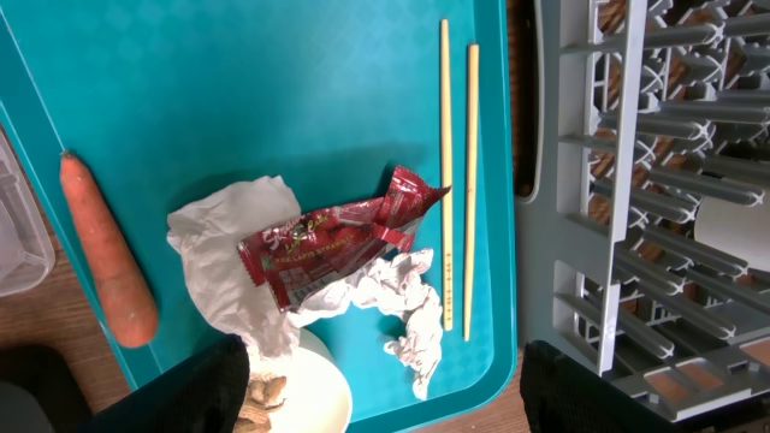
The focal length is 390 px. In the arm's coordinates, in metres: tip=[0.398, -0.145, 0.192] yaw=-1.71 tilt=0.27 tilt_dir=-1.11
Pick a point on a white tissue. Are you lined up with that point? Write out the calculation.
White tissue: at (253, 205)
Where the gripper would land: (324, 184)
Error right in the picture ≈ -0.047 m
Error up in the picture ≈ -0.009 m
Picture right, in the arm's axes = (cos(yaw), sin(yaw)) = (cos(-1.71), sin(-1.71)) = (-0.139, -0.990)
Picture up, in the arm's axes = (-sin(yaw), cos(yaw)) = (0.990, -0.139)
Move = error right × picture right + error up × picture up = -0.047 × (-0.139, -0.990) + (-0.009) × (0.990, -0.139) = (-0.002, 0.048) m
Target = tip + move = (0.398, -0.145) + (-0.002, 0.048) = (0.396, -0.097) m
Length of the move = √((-0.002)² + 0.048²) = 0.048 m
Lined up (within 0.02 m)? 0.048 ≥ 0.02, so no
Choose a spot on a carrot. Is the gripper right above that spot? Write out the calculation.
Carrot: at (126, 300)
Where the gripper would land: (324, 184)
Error right in the picture ≈ -0.128 m
Error up in the picture ≈ -0.065 m
Picture right, in the arm's axes = (cos(yaw), sin(yaw)) = (cos(-1.71), sin(-1.71)) = (-0.139, -0.990)
Picture up, in the arm's axes = (-sin(yaw), cos(yaw)) = (0.990, -0.139)
Move = error right × picture right + error up × picture up = -0.128 × (-0.139, -0.990) + (-0.065) × (0.990, -0.139) = (-0.047, 0.136) m
Target = tip + move = (0.398, -0.145) + (-0.047, 0.136) = (0.351, -0.009) m
Length of the move = √((-0.047)² + 0.136²) = 0.144 m
Lined up (within 0.02 m)? 0.144 ≥ 0.02, so no
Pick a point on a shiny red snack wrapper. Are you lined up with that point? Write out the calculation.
Shiny red snack wrapper: at (306, 253)
Where the gripper would land: (324, 184)
Error right in the picture ≈ -0.015 m
Error up in the picture ≈ -0.037 m
Picture right, in the arm's axes = (cos(yaw), sin(yaw)) = (cos(-1.71), sin(-1.71)) = (-0.139, -0.990)
Picture up, in the arm's axes = (-sin(yaw), cos(yaw)) = (0.990, -0.139)
Move = error right × picture right + error up × picture up = -0.015 × (-0.139, -0.990) + (-0.037) × (0.990, -0.139) = (-0.035, 0.020) m
Target = tip + move = (0.398, -0.145) + (-0.035, 0.020) = (0.363, -0.125) m
Length of the move = √((-0.035)² + 0.020²) = 0.040 m
Lined up (within 0.02 m)? 0.040 ≥ 0.02, so no
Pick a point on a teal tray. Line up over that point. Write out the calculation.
Teal tray: at (201, 94)
Where the gripper would land: (324, 184)
Error right in the picture ≈ -0.073 m
Error up in the picture ≈ 0.060 m
Picture right, in the arm's axes = (cos(yaw), sin(yaw)) = (cos(-1.71), sin(-1.71)) = (-0.139, -0.990)
Picture up, in the arm's axes = (-sin(yaw), cos(yaw)) = (0.990, -0.139)
Move = error right × picture right + error up × picture up = -0.073 × (-0.139, -0.990) + 0.060 × (0.990, -0.139) = (0.070, 0.064) m
Target = tip + move = (0.398, -0.145) + (0.070, 0.064) = (0.468, -0.081) m
Length of the move = √(0.070² + 0.064²) = 0.095 m
Lined up already (within 0.02 m)? 0.095 ≥ 0.02, so no
